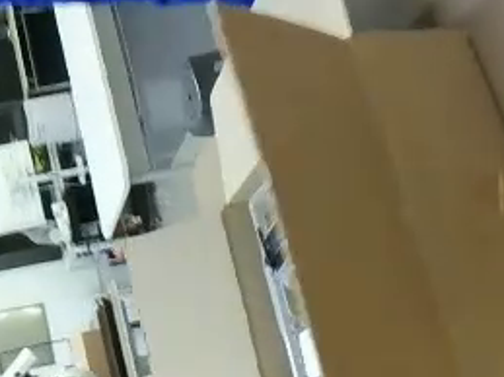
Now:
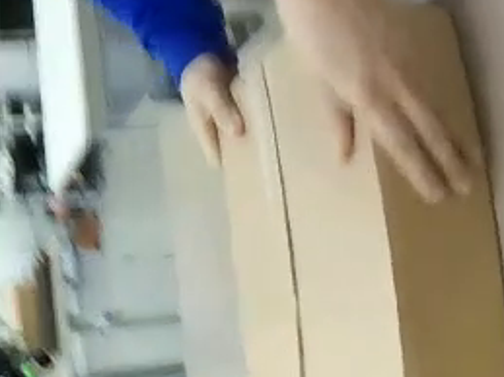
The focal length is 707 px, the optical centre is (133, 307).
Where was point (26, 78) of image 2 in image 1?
[72, 130]
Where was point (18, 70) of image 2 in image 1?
[64, 123]
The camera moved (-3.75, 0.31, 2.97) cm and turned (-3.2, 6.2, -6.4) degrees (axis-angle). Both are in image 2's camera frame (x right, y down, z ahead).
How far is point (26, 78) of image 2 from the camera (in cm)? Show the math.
Same point in image 1: (72, 130)
Lens distortion: too large to triangulate
Depth ≈ 438.0 cm
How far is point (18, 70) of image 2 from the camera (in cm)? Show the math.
Same point in image 1: (64, 123)
Lens distortion: too large to triangulate
Depth ≈ 436.0 cm
